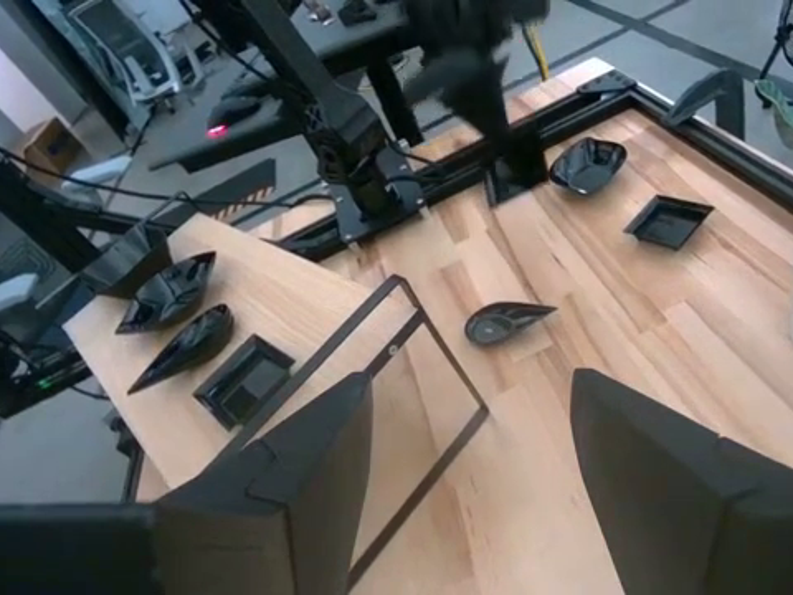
Q: left or right of the jaws: the glossy black dish seen at (170, 296)
A: Left.
Q: remaining gripper advance to the glossy black dish seen at (170, 296)? Round it.
A: 0.36 m.
